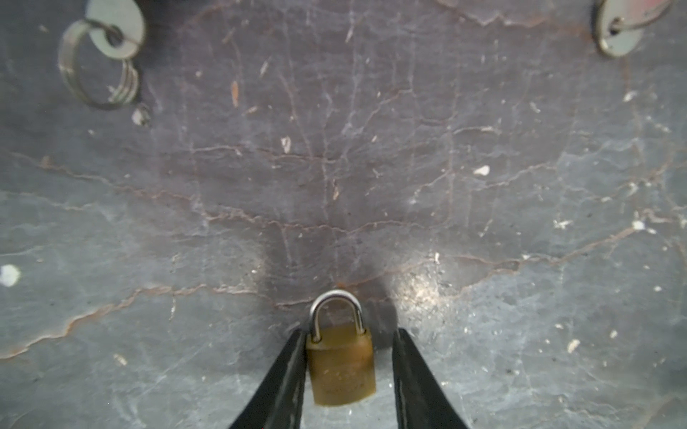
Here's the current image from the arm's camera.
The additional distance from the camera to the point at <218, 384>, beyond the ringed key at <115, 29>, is 0.03 meters.
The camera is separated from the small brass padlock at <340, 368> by 0.09 meters.
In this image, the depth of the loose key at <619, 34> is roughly 0.08 meters.
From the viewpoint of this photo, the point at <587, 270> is 0.10 meters away.
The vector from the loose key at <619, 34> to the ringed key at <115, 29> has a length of 0.16 meters.
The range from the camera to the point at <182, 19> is 0.07 meters.
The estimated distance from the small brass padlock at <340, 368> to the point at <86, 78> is 0.12 meters.
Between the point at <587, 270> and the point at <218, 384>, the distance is 0.16 meters.
